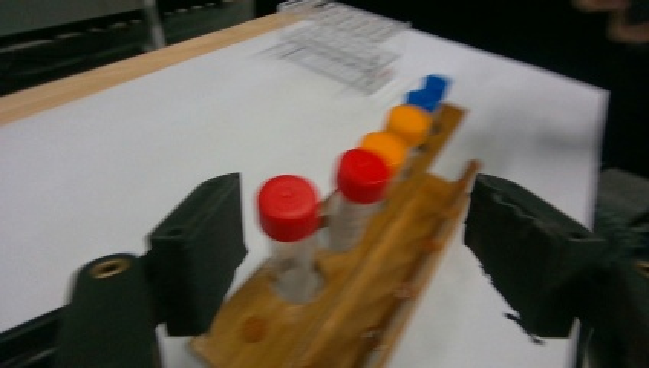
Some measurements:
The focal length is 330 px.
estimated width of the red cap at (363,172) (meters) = 0.018
